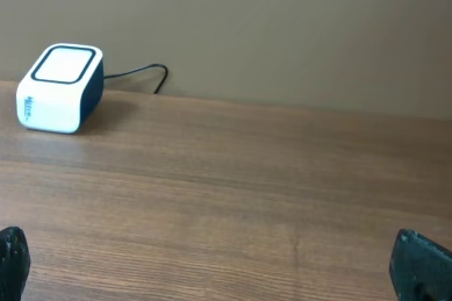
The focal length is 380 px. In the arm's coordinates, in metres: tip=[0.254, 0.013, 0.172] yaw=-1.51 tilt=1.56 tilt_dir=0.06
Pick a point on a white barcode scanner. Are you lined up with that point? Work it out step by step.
White barcode scanner: at (59, 87)
Where the gripper would land, going straight down: below the picture
Gap right in the picture ≈ -0.193 m
Gap up in the picture ≈ 0.384 m
Picture right, in the arm's axes = (cos(yaw), sin(yaw)) = (cos(-1.51), sin(-1.51)) = (0.061, -0.998)
Picture up, in the arm's axes = (-sin(yaw), cos(yaw)) = (0.998, 0.061)
Move = gap right × picture right + gap up × picture up = -0.193 × (0.061, -0.998) + 0.384 × (0.998, 0.061) = (0.371, 0.216) m
New position = tip + move = (0.254, 0.013) + (0.371, 0.216) = (0.625, 0.229) m
Distance to move = √(0.371² + 0.216²) = 0.429 m
Lined up (within 0.02 m)? 0.429 ≥ 0.02, so no
